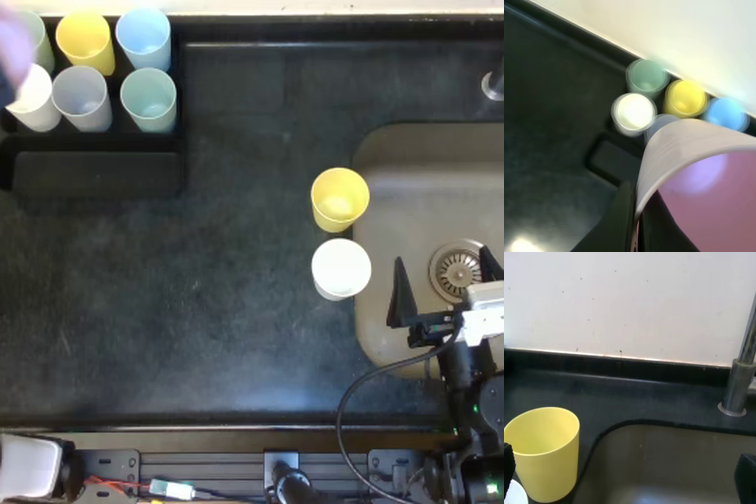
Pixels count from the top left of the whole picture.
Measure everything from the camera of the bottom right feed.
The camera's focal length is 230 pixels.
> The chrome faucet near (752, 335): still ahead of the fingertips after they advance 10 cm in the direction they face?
Yes
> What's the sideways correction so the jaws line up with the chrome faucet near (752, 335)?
18.7 cm to the right, roughly.
